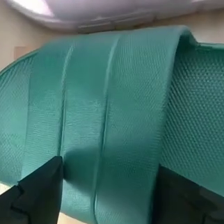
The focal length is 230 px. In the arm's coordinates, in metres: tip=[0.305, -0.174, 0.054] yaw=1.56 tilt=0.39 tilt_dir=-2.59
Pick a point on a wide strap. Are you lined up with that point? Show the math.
Wide strap: at (106, 104)
Where the gripper would land: (100, 166)
Gap right in the picture ≈ 0.004 m
Gap up in the picture ≈ 0.029 m
Picture right, in the arm's axes = (cos(yaw), sin(yaw)) = (cos(1.56), sin(1.56)) = (0.011, 1.000)
Picture up, in the arm's axes = (-sin(yaw), cos(yaw)) = (-1.000, 0.011)
Move = gap right × picture right + gap up × picture up = 0.004 × (0.011, 1.000) + 0.029 × (-1.000, 0.011) = (-0.029, 0.004) m
Goal = tip + move = (0.305, -0.174) + (-0.029, 0.004) = (0.276, -0.170) m
Length of the move = √((-0.029)² + 0.004²) = 0.029 m
Lined up (within 0.02 m)? 0.029 ≥ 0.02, so no
